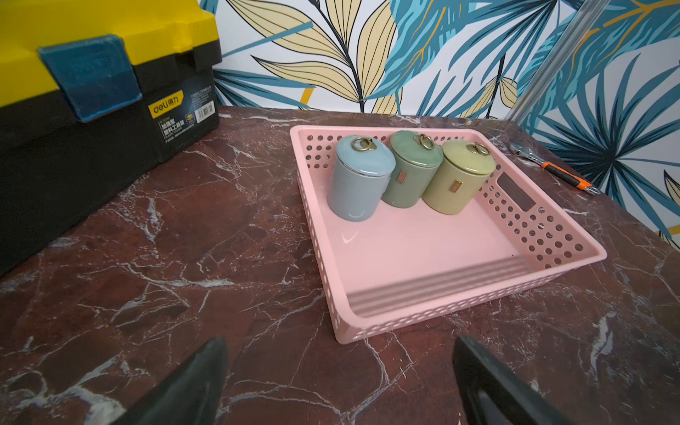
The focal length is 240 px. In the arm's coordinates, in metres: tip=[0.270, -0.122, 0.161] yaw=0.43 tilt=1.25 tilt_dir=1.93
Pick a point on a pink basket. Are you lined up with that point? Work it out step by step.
Pink basket: pixel (423, 254)
Where the gripper would land, going straight down: (299, 406)
Gap right in the image: about 0.152 m
Gap up in the image: about 0.161 m
Image right, in the arm's axes = (cos(yaw), sin(yaw)) = (cos(0.43), sin(0.43)) = (0.909, 0.417)
Image up, in the arm's axes = (-sin(yaw), cos(yaw)) = (-0.417, 0.909)
Move = gap right * image right + gap up * image up = 0.152 * (0.909, 0.417) + 0.161 * (-0.417, 0.909) = (0.071, 0.210) m
Goal = tip + move = (0.270, -0.122) + (0.071, 0.210) = (0.341, 0.088) m
Length of the move = sqrt(0.071^2 + 0.210^2) = 0.222 m
Lined up (within 0.02 m)? 0.222 >= 0.02, so no
